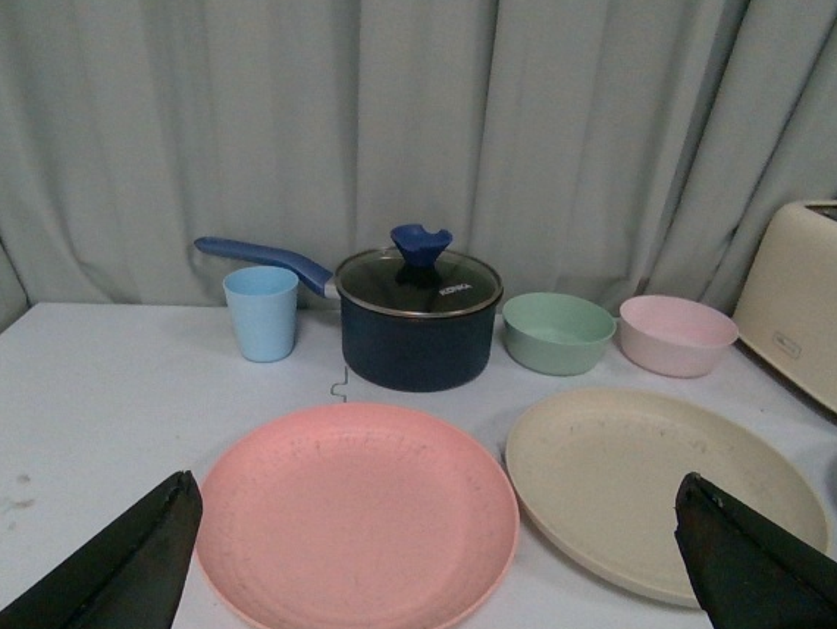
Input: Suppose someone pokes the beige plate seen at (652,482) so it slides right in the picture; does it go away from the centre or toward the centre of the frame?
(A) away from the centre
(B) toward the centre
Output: (A) away from the centre
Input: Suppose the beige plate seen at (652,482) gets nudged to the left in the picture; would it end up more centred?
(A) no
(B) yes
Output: (B) yes
